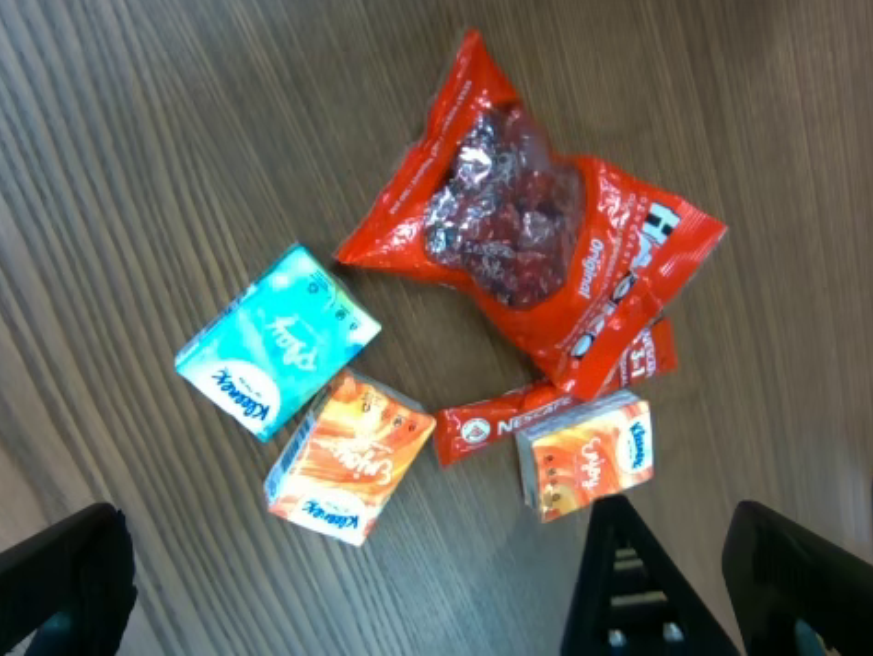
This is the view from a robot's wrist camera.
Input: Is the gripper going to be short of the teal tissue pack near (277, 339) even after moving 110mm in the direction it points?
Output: Yes
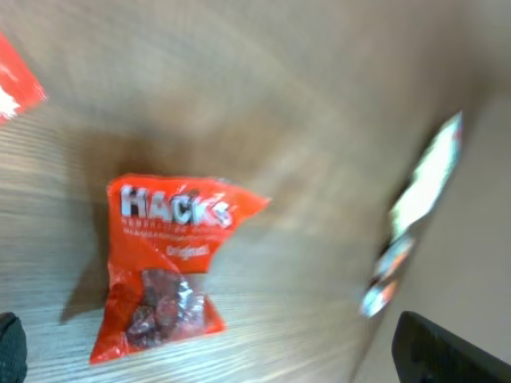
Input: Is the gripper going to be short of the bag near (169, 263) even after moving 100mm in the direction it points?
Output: Yes
